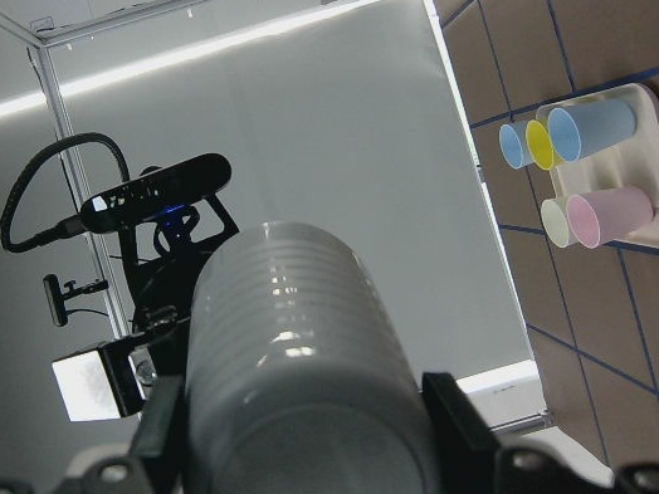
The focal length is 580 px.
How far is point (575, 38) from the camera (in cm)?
84.4
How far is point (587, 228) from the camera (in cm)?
79.2
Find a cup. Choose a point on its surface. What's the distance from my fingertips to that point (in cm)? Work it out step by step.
Where the fingertips would meet: at (302, 402), depth ≈ 16.0 cm
Cup: at (585, 128), depth ≈ 75.0 cm
Forward = object depth - fingertip depth = 75.0 - 16.0 = 59.0 cm
Right of the fingertips ≈ 40.7 cm
Down from the fingertips ≈ -13.9 cm
Total distance = sqrt(forward^2 + right^2 + down^2) = sqrt(59.0^2 + 40.7^2 + (-13.9)^2) = 73.0 cm
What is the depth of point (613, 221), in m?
0.77
